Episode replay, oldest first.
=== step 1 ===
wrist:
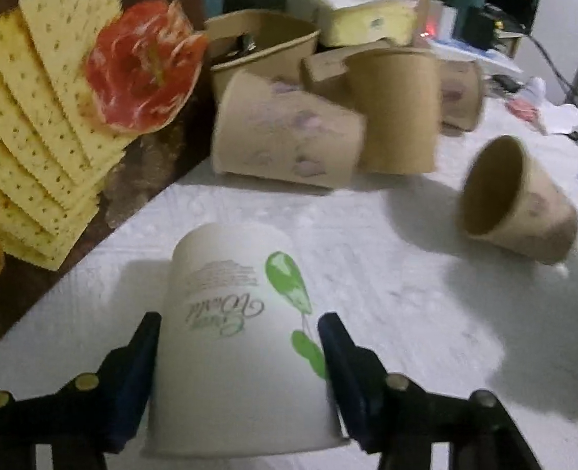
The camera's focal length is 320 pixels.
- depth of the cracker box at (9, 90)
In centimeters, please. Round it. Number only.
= 8
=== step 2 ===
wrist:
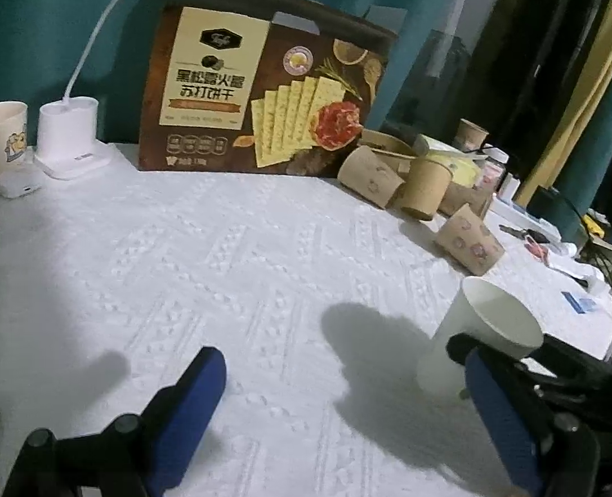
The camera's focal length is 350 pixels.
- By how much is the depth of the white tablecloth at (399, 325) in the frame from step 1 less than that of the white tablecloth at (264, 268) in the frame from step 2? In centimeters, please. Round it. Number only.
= 16
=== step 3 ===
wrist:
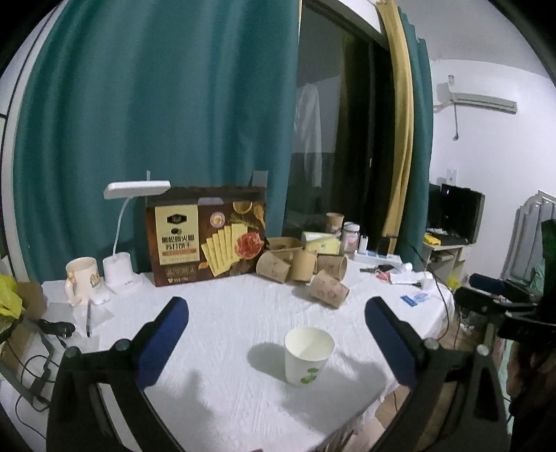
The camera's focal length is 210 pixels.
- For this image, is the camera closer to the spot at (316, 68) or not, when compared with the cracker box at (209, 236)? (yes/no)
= no
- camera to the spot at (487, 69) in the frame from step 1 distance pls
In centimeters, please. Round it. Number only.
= 37
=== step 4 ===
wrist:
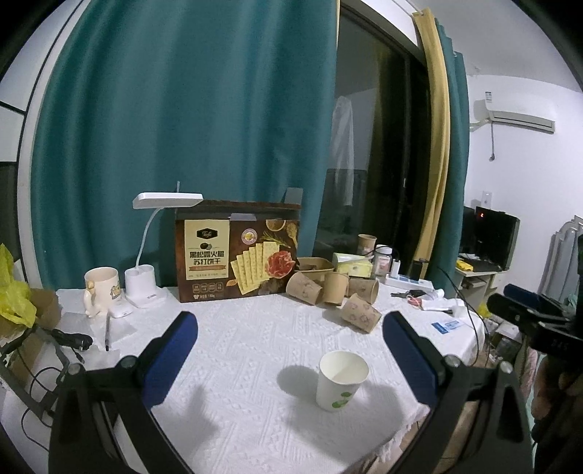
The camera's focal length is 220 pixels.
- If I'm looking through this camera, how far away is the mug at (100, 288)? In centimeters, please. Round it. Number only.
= 37
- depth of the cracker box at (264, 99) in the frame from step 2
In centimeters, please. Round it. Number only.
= 42
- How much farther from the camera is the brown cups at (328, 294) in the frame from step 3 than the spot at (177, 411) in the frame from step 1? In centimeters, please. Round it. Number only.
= 40
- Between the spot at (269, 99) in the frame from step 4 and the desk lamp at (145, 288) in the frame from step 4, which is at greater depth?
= spot at (269, 99) in the frame from step 4
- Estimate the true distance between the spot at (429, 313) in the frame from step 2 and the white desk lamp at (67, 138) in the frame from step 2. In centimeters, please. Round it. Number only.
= 48
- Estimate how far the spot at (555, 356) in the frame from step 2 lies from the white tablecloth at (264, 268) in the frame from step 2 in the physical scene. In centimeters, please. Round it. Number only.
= 27
